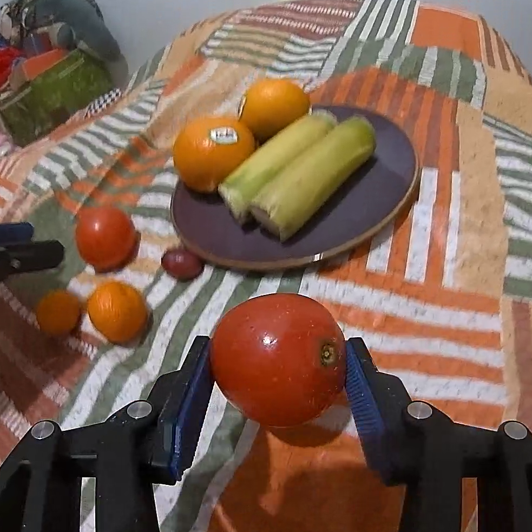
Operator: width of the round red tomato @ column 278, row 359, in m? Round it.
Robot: ~0.04 meters
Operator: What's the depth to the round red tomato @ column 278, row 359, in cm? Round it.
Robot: ~10 centimeters
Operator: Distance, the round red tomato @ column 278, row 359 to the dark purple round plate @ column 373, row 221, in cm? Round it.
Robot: ~12 centimeters
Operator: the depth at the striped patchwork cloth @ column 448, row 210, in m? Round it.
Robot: ~0.19 meters
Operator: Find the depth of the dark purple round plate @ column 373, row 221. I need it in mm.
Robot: ~192 millimeters
